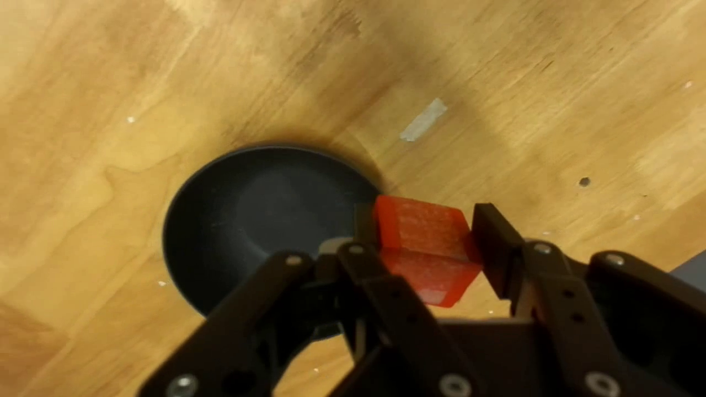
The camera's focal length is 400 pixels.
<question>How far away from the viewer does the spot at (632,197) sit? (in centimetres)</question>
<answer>34.4 centimetres.</answer>
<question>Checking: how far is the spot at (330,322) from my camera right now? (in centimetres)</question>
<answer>12.1 centimetres.</answer>
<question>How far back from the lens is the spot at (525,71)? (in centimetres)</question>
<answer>29.5 centimetres.</answer>
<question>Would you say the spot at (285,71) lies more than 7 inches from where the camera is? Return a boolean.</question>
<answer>True</answer>
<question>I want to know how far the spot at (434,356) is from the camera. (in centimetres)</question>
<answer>7.3 centimetres.</answer>
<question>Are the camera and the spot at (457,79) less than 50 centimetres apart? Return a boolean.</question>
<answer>True</answer>
